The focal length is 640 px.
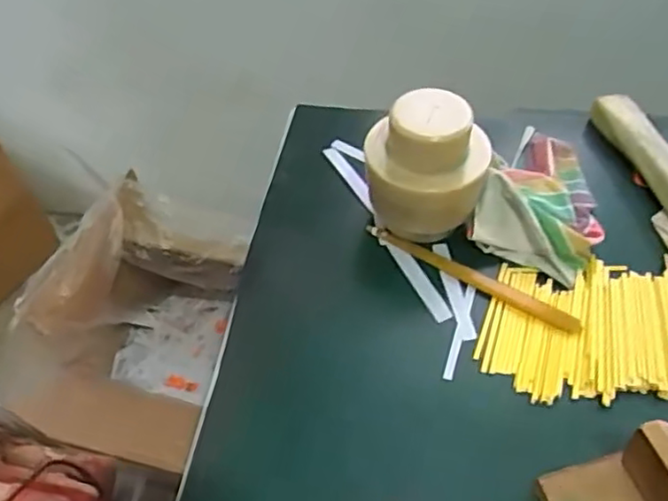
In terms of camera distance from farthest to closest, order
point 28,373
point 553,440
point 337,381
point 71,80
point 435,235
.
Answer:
point 71,80 > point 28,373 > point 435,235 > point 337,381 > point 553,440

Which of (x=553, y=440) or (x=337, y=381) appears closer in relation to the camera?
(x=553, y=440)

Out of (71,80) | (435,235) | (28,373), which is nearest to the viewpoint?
(435,235)

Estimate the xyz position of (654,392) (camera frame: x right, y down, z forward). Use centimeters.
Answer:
(25.4, 11.3, 50.8)

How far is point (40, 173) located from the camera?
144.0cm

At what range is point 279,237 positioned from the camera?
629 millimetres

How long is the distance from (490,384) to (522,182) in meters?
0.216

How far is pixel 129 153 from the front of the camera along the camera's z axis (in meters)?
1.461

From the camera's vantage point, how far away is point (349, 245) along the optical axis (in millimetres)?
620

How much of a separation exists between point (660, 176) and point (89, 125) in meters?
1.173

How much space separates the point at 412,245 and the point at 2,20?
1113mm

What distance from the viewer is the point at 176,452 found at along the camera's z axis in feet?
2.897

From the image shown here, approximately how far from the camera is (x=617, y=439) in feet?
1.573

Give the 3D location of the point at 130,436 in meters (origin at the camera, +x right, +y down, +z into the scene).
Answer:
(-0.291, 0.267, 0.917)

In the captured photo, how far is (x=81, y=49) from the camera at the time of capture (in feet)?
4.514

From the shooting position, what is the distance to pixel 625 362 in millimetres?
519

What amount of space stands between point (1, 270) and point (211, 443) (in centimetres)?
103.3

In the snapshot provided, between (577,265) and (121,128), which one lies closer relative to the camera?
(577,265)

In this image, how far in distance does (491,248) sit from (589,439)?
194 millimetres

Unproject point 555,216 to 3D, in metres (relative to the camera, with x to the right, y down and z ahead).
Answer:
(0.204, -0.031, 0.592)

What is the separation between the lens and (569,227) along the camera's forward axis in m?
0.589

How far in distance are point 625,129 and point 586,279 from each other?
0.626 feet

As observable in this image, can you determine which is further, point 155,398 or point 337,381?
point 155,398
